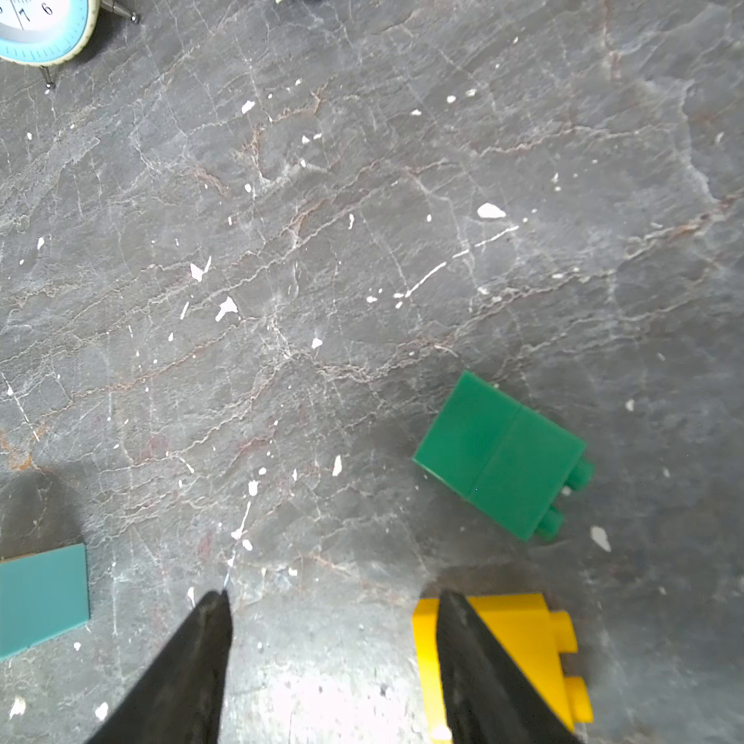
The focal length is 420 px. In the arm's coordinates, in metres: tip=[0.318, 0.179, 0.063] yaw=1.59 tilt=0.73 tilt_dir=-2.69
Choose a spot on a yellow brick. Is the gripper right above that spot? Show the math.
Yellow brick: at (524, 638)
Spot straight below the gripper: (393, 559)
Offset right in the picture: about 0.040 m
Offset up in the picture: about -0.013 m
Picture right, in the arm's axes = (cos(yaw), sin(yaw)) = (cos(1.59), sin(1.59)) = (-0.019, 1.000)
Picture up, in the arm's axes = (-sin(yaw), cos(yaw)) = (-1.000, -0.019)
Move = offset right * picture right + offset up * picture up = 0.040 * (-0.019, 1.000) + (-0.013) * (-1.000, -0.019) = (0.012, 0.040) m
Goal = tip + move = (0.318, 0.179) + (0.012, 0.040) = (0.330, 0.219) m
Length of the move = sqrt(0.012^2 + 0.040^2) = 0.042 m
Lined up (within 0.02 m)? 0.042 >= 0.02, so no
